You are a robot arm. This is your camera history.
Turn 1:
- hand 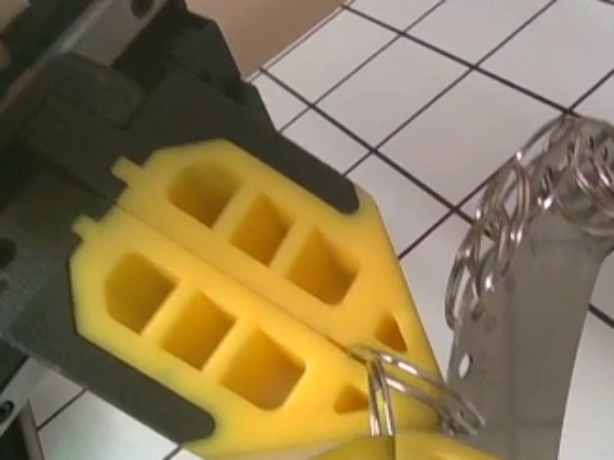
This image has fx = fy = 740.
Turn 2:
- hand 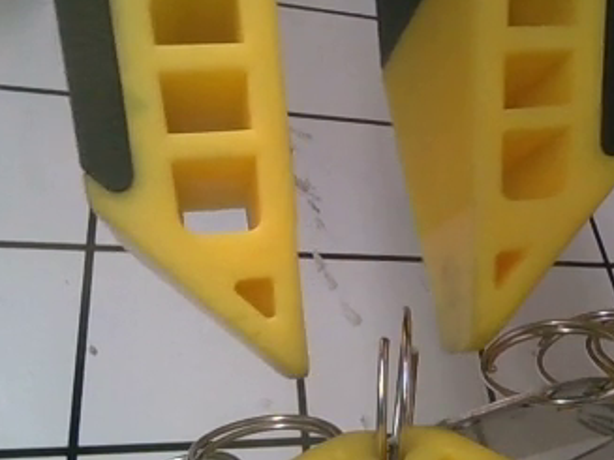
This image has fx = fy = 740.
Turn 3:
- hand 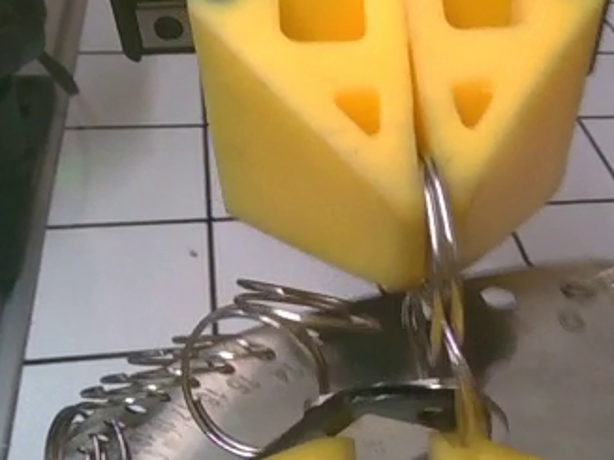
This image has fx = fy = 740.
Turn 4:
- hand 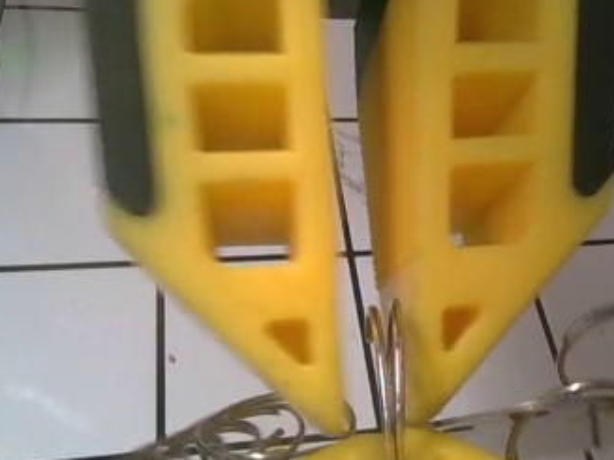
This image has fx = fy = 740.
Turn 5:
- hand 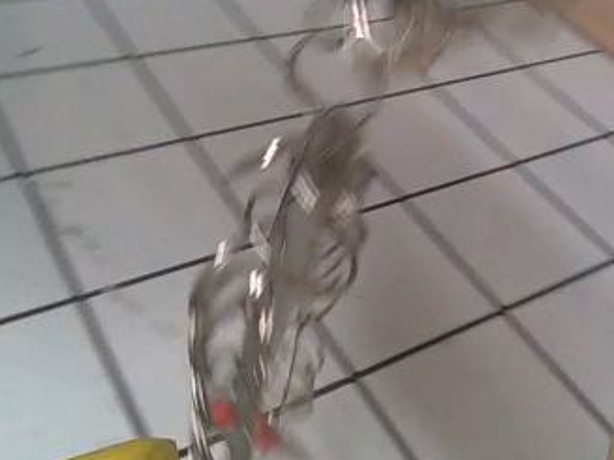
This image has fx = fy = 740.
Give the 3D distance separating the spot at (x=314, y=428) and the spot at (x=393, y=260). About 12.1 cm, straight-line.
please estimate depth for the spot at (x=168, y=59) Maybe 54.1 cm.
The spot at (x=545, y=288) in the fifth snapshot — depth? Looks like 42.4 cm.
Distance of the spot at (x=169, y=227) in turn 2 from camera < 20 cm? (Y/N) Y.
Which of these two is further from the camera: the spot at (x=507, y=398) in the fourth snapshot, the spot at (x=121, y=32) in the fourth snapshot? The spot at (x=507, y=398) in the fourth snapshot is the farther one.
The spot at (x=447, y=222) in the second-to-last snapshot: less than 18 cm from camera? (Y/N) Y.
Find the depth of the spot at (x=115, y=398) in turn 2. It's 33.7 cm away.
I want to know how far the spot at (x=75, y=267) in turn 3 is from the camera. Maybe 44.9 cm.
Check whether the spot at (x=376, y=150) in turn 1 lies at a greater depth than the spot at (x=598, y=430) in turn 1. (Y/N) Y.
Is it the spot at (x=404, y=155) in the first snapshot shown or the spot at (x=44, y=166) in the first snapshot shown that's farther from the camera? The spot at (x=404, y=155) in the first snapshot shown, I'd say.
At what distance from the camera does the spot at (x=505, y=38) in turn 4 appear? That's 9.4 cm.
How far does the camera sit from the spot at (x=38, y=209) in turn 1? Looks like 12.4 cm.
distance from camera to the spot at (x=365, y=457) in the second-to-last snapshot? Around 8.3 cm.
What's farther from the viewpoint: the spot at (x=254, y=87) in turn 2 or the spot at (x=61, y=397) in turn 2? The spot at (x=61, y=397) in turn 2 is more distant.
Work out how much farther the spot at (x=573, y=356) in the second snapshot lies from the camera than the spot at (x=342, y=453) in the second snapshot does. Close to 32.4 cm.
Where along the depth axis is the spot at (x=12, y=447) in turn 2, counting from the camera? Maybe 31.8 cm.
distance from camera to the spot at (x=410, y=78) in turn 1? Somewhere near 57.3 cm.
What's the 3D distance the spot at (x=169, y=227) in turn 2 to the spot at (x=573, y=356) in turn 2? Roughly 36.1 cm in a straight line.
